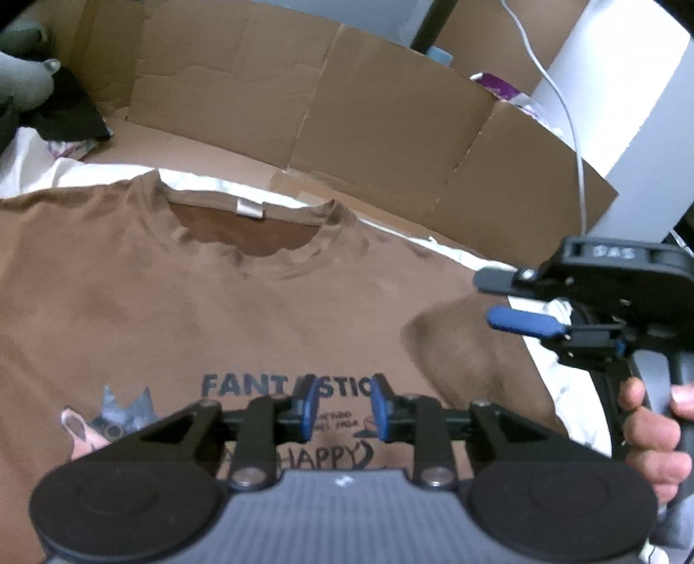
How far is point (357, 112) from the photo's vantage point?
1.137 feet

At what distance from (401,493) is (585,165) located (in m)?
0.45

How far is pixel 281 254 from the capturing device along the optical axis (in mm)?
261

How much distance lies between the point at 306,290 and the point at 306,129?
0.805 feet

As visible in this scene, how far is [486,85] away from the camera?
12.83 inches

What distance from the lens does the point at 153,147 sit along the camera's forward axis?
0.34 meters

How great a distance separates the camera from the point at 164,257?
0.700 ft

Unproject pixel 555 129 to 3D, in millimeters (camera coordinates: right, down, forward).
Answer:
(303, -251, 347)

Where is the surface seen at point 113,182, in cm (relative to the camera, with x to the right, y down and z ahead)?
(-21.6, -11.1, 22.8)

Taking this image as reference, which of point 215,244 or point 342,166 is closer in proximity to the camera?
point 215,244

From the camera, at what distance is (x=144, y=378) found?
15.7 centimetres

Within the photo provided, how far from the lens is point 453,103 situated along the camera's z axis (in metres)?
0.32

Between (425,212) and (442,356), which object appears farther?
(425,212)

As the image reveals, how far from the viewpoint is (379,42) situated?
282 millimetres

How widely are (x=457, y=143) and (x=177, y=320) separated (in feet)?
1.19

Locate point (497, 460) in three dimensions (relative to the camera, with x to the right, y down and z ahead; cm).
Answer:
(3.4, 3.5, 6.0)

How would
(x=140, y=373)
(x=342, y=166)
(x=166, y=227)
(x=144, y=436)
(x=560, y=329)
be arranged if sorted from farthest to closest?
(x=342, y=166) → (x=166, y=227) → (x=560, y=329) → (x=140, y=373) → (x=144, y=436)

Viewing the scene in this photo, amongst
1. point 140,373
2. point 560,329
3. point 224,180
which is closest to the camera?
point 140,373

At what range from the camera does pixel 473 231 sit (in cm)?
43.3

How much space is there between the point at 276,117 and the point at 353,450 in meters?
0.39

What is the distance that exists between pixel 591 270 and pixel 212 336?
215 millimetres

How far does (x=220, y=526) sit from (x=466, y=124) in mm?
421
